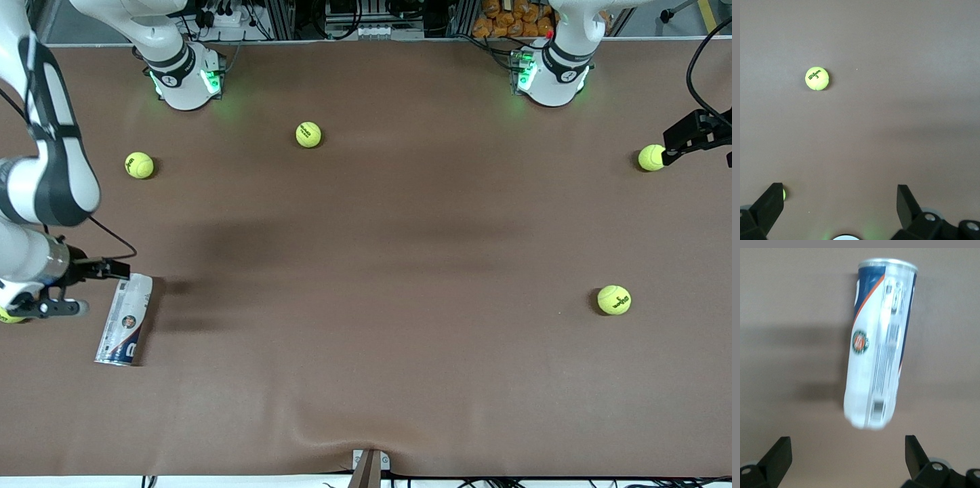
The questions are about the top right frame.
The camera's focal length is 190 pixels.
Q: Compute the depth of the ball located at <816, 78> in camera coordinates. Answer in a sentence.
A: I'd estimate 546mm.
Q: I'd like to know which is nearer the camera: the spot at pixel <866, 14> or the spot at pixel <936, 157>. Tell me briefly.
A: The spot at pixel <866, 14>, by the look of it.
Q: Find the depth of the spot at pixel <812, 56>. Tell me briefly.
A: Roughly 594mm from the viewpoint.
